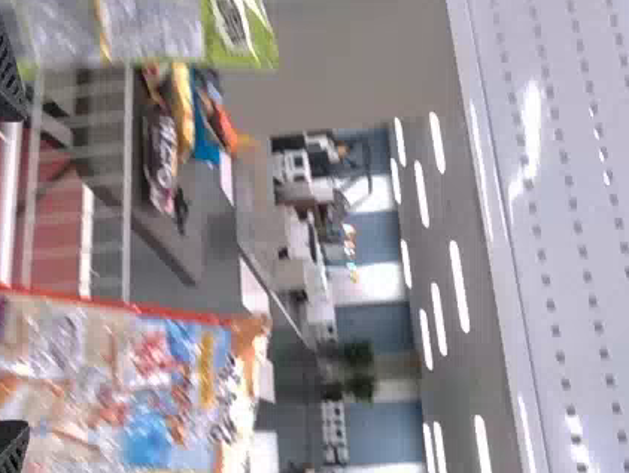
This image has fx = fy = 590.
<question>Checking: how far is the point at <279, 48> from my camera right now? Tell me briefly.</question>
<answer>Approximately 203.8cm.</answer>
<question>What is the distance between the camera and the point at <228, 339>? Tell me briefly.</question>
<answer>It's 34.8cm away.</answer>
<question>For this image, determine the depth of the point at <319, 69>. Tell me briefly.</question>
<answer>It's 211.8cm away.</answer>
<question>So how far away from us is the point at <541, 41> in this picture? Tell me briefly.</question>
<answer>The point at <541, 41> sits about 42.8cm away.</answer>
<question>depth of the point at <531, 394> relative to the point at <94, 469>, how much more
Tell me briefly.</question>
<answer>Approximately 5.6cm.</answer>
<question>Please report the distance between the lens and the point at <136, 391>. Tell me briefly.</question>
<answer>Maybe 31.6cm.</answer>
